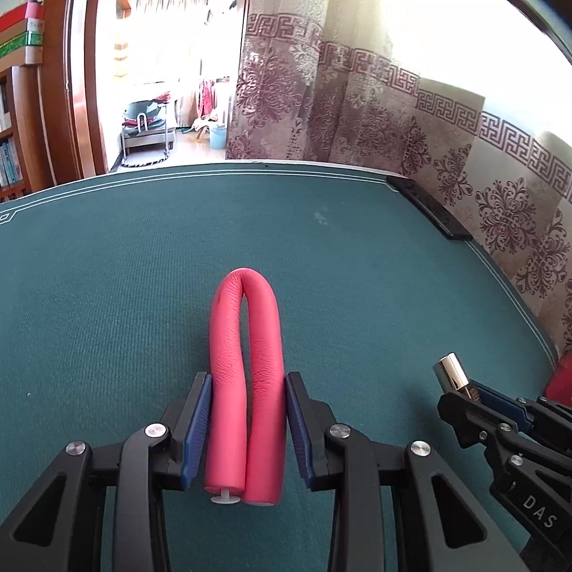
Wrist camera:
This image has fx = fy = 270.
* **the pink foam roller width estimate:** 2.9 centimetres
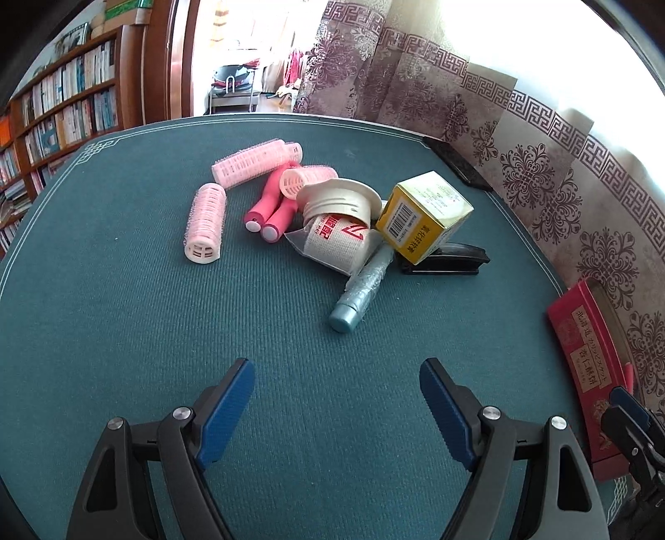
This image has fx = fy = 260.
* **the blue-grey tube width estimate:** 1.7 centimetres
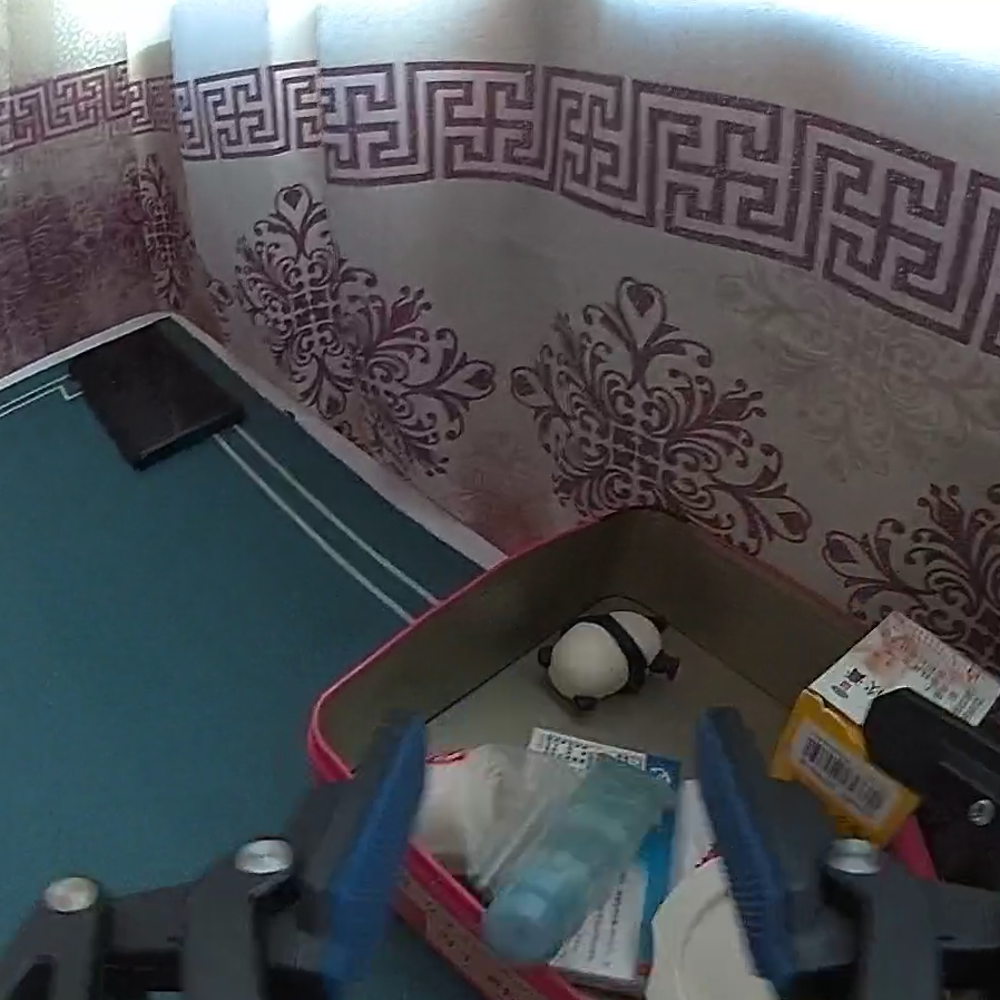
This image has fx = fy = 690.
* **the panda toy width estimate:** 3.3 centimetres
